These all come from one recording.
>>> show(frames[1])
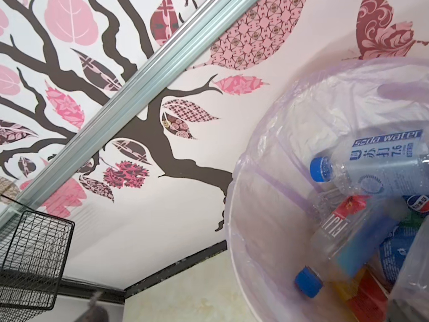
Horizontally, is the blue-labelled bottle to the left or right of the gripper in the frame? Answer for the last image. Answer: right
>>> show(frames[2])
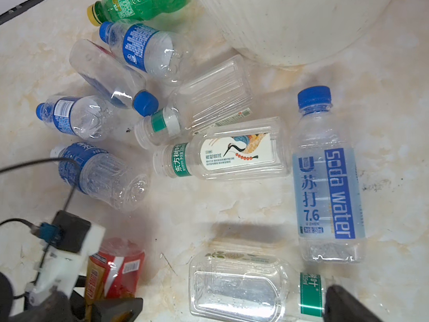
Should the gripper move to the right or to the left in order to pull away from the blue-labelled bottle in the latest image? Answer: left
